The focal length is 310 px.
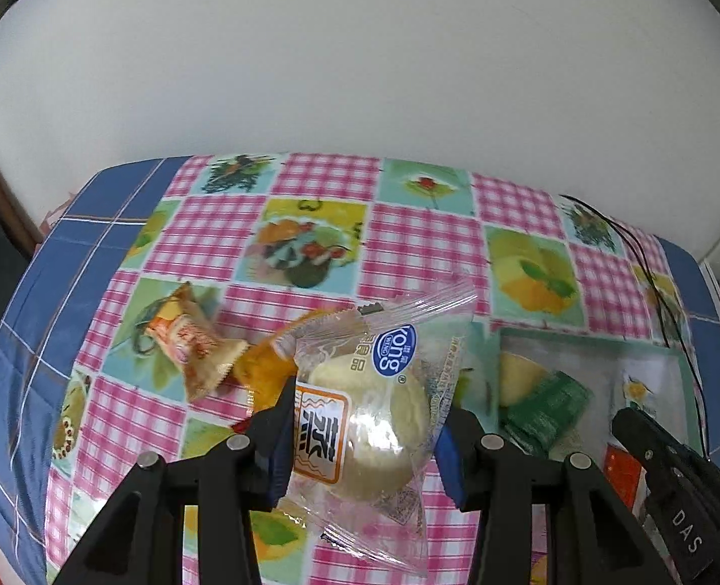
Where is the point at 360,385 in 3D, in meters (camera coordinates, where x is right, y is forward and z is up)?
(0.000, 0.089, -0.027)

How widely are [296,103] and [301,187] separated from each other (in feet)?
0.421

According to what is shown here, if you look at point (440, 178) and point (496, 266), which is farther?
point (440, 178)

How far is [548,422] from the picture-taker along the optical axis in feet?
0.556

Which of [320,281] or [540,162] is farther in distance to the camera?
[540,162]

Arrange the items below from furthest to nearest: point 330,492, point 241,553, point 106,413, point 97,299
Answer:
point 97,299 > point 106,413 > point 330,492 > point 241,553

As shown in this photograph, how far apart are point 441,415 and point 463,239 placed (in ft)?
0.840

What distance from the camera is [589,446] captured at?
19.2 centimetres

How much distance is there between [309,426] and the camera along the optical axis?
0.089 m

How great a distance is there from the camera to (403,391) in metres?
0.087

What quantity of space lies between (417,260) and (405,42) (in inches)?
10.51

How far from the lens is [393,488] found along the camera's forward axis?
0.278ft

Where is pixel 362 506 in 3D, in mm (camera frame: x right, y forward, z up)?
(1, 88, -73)

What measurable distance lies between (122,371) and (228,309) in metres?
0.129

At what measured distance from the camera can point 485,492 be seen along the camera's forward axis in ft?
0.194

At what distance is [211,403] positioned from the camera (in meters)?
0.217

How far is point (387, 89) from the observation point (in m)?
0.323

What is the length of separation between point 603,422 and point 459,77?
0.407 m

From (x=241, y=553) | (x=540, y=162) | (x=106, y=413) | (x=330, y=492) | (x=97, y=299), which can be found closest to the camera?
(x=241, y=553)

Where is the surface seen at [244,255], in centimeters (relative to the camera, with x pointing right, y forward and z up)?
(-11.6, 29.4, 3.8)

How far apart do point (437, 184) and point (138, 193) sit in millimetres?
436

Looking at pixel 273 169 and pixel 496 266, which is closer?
pixel 496 266

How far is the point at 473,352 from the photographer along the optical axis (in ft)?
0.811
